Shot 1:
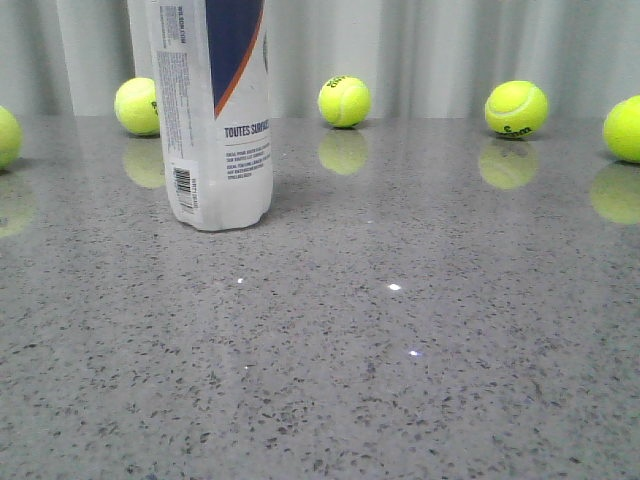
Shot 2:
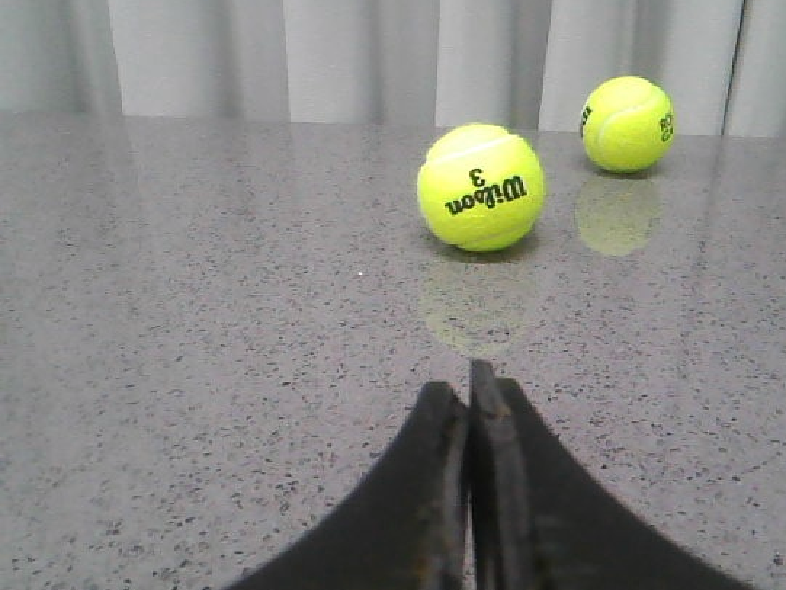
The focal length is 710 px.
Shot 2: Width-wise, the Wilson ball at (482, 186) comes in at 7 centimetres.
